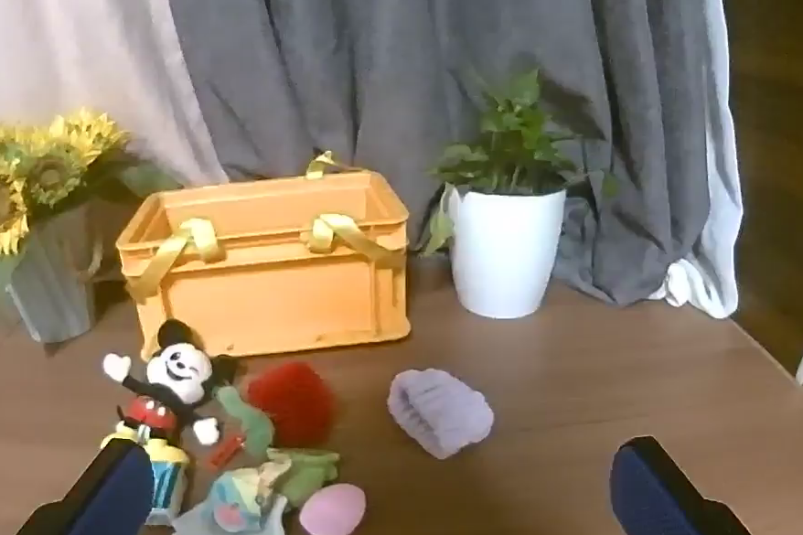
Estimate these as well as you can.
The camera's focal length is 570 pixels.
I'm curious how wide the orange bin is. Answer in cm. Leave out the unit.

27.4

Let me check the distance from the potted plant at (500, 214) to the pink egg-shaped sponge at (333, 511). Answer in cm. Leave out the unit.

34.3

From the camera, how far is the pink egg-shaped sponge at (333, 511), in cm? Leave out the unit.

35.7

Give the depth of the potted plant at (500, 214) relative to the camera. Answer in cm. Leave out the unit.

56.8

